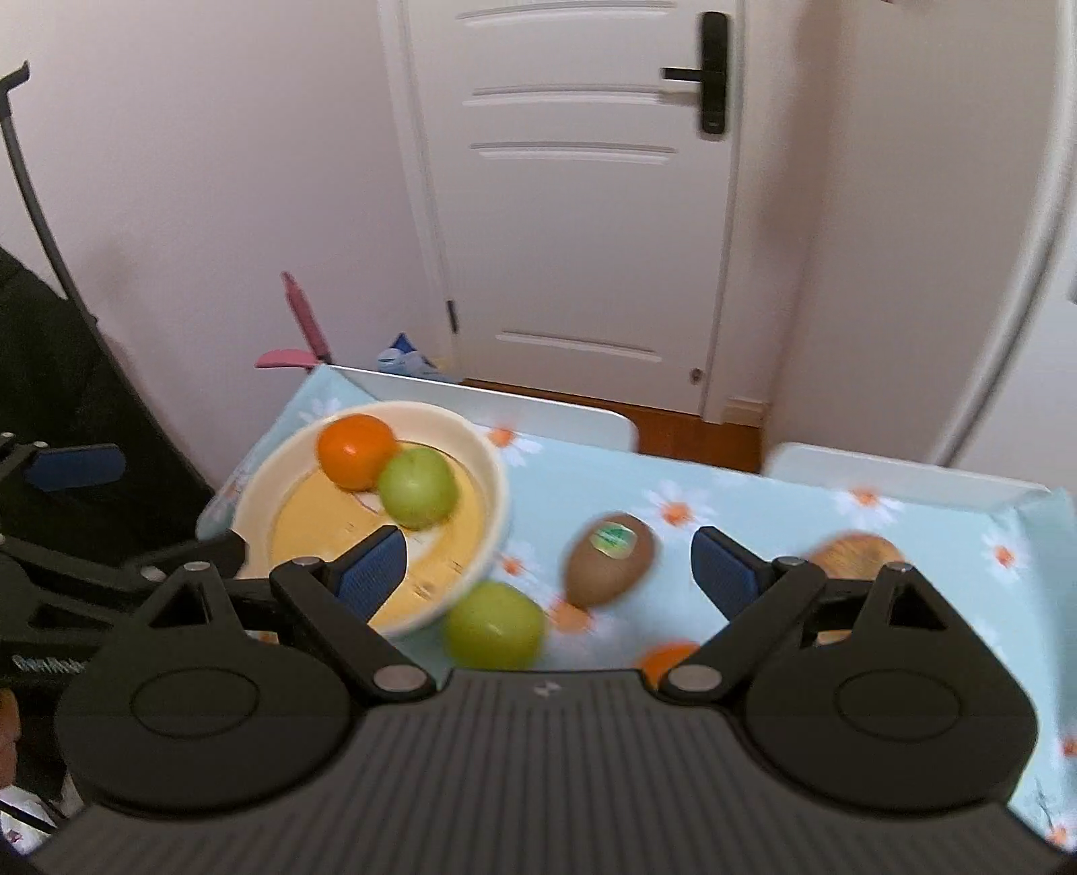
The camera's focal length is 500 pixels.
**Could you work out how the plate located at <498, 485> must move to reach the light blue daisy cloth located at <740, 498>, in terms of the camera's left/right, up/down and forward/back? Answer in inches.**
6.6 inches to the right, 0.6 inches down, 0.6 inches forward

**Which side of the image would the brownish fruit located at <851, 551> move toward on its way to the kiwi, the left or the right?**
left

